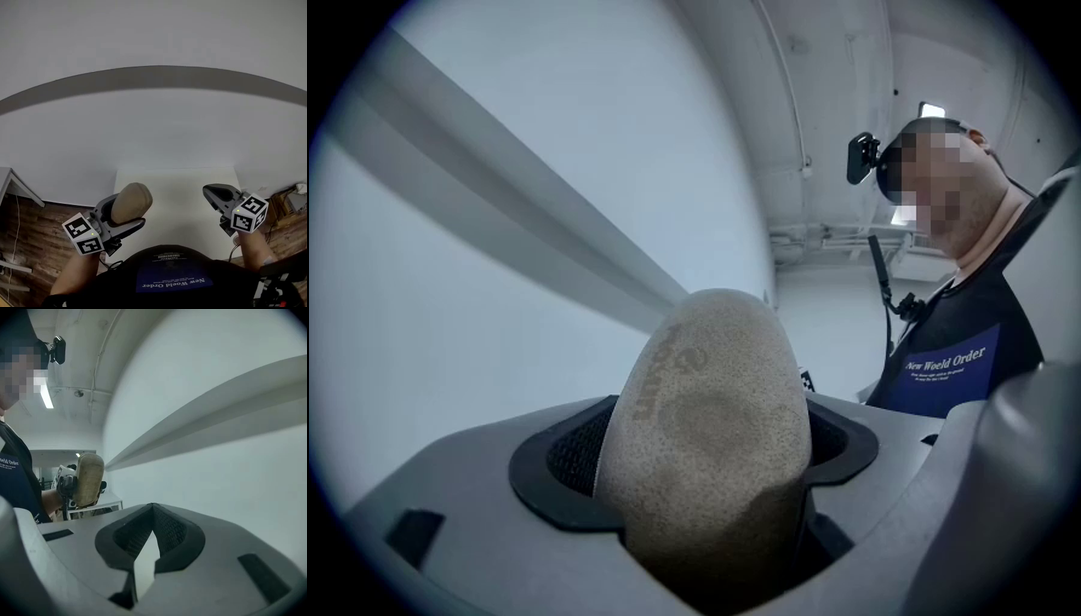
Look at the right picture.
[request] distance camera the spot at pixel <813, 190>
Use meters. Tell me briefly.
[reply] About 1.79 m.
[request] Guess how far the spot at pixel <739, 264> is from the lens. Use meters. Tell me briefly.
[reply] Depth: 1.19 m.
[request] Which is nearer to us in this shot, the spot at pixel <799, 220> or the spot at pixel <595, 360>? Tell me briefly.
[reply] The spot at pixel <595, 360> is closer to the camera.
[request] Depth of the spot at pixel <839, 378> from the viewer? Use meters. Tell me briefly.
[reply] Around 2.04 m.
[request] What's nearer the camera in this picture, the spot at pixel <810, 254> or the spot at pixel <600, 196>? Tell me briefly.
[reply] The spot at pixel <600, 196> is closest.
